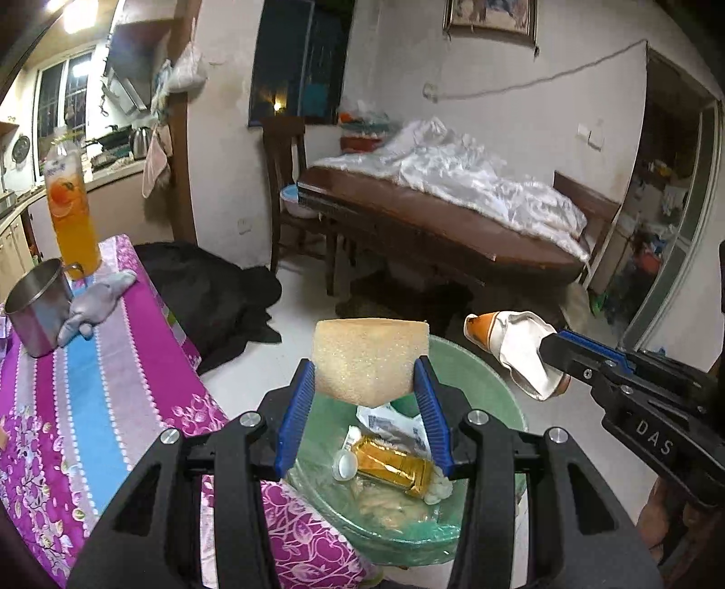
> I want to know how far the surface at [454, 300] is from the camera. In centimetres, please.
133.5 centimetres
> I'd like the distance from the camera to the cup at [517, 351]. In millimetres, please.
140 millimetres
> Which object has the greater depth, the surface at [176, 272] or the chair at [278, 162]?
the chair at [278, 162]
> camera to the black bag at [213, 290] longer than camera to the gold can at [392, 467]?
yes
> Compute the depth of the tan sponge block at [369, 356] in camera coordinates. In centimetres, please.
10.6 centimetres
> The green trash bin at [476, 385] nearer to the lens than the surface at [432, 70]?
yes
